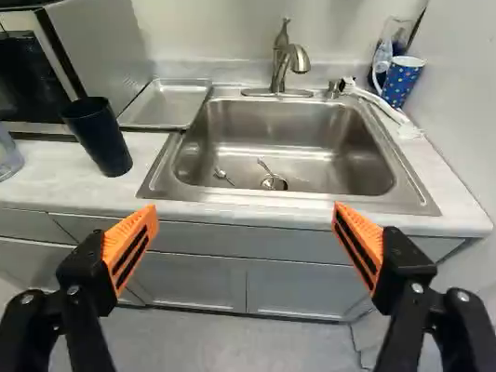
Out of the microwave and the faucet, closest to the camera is the microwave.
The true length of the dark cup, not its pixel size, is 6.8 in.
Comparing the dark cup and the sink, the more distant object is the sink.
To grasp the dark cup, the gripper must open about 2.9 in.
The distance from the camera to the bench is 19.1 in.
